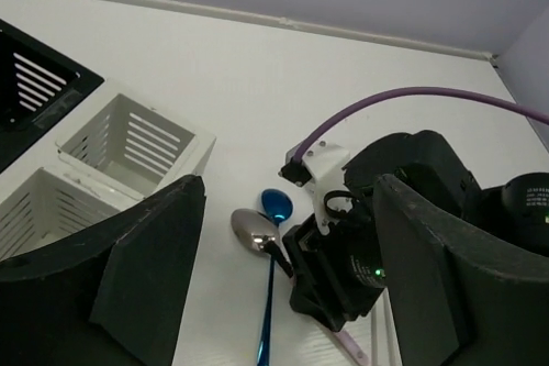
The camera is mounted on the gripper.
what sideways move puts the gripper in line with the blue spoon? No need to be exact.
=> Left by 25 millimeters.
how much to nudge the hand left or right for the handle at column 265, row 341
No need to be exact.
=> Left by 31 millimeters.
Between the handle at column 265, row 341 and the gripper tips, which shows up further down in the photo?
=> The handle at column 265, row 341.
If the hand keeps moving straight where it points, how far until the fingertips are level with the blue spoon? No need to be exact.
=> About 173 millimeters.
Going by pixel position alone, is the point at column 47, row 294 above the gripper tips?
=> No.
